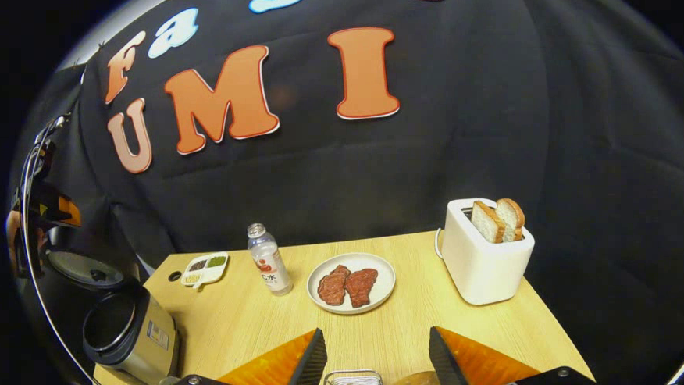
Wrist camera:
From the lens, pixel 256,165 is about 0.676 m away.
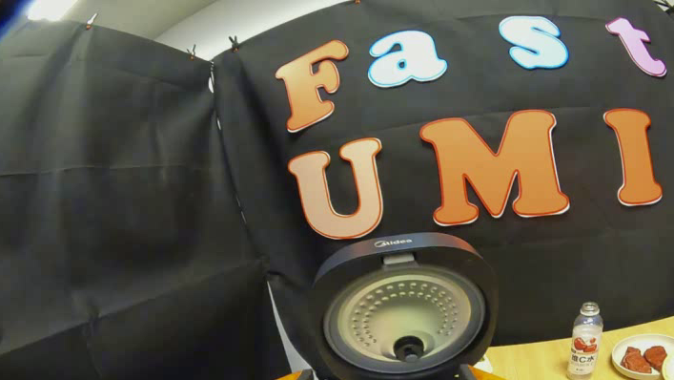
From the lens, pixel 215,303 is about 0.855 m away.
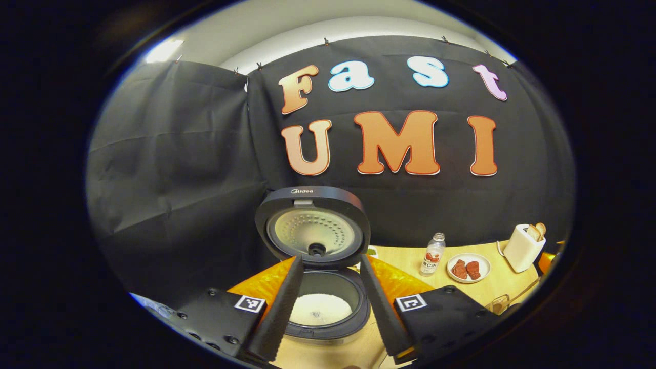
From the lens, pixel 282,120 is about 0.899 m away.
